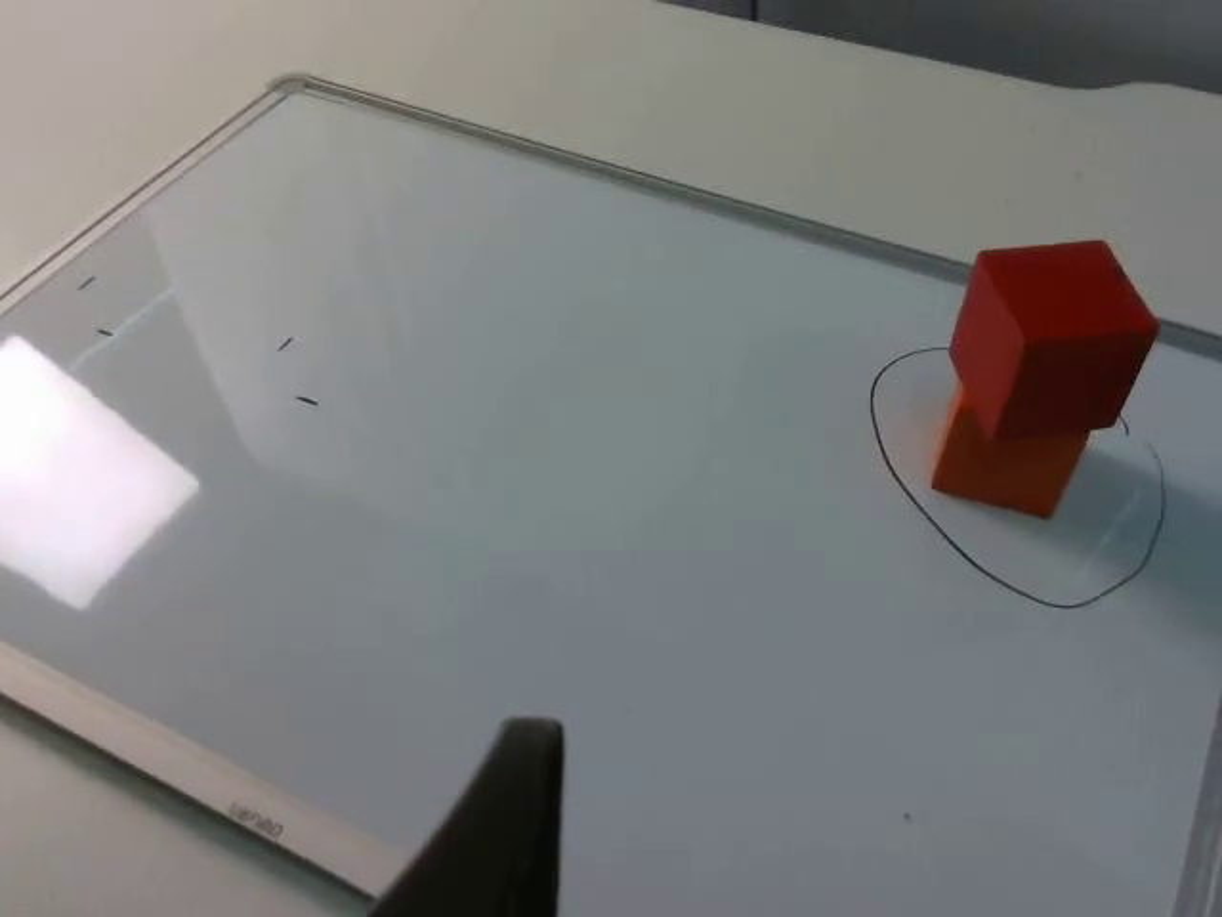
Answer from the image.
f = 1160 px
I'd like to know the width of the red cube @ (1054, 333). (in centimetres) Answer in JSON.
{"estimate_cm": 7.7}
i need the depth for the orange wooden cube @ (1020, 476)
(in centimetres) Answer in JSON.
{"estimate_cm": 46.3}
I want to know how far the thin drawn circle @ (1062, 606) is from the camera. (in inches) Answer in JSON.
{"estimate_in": 17.7}
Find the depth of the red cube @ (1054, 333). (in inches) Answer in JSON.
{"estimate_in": 15.7}
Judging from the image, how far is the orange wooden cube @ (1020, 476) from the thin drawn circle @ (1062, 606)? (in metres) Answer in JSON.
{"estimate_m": 0.053}
